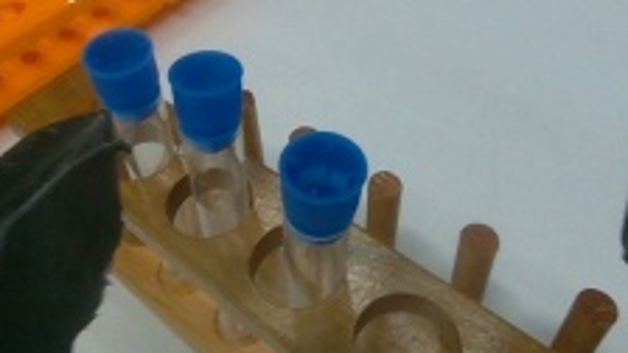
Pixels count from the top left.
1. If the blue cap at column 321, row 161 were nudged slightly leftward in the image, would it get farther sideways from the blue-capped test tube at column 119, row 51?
no
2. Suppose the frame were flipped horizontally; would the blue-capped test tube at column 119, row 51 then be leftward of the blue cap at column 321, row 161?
no
